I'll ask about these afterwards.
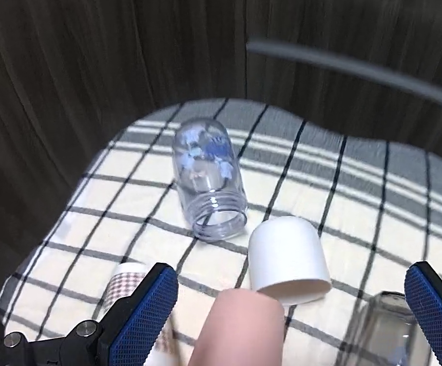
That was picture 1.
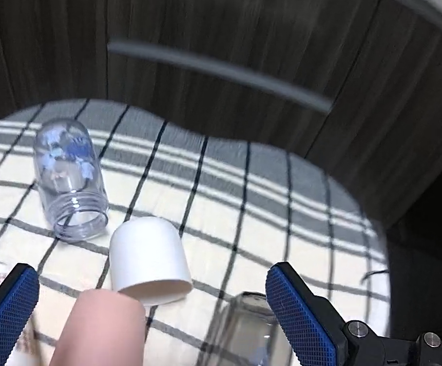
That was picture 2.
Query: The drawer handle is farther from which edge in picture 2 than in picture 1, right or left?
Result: right
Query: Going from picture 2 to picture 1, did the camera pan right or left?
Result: left
